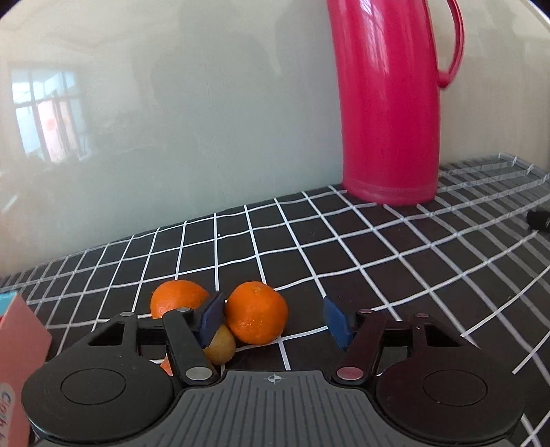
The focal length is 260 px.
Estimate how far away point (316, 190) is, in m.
0.333
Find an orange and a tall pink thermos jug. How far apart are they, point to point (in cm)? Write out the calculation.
Orange: at (256, 312), depth ≈ 14.0 cm
Tall pink thermos jug: at (390, 79), depth ≈ 21.2 cm
Difference in the image plane ≈ 24.6 cm
Depth difference = 21.2 − 14.0 = 7.2 cm
Straight-line distance = √(difference in the image plane² + depth difference²) = √(24.6² + 7.2²) = 25.6 cm
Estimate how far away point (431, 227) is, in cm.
23.1
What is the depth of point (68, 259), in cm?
27.6
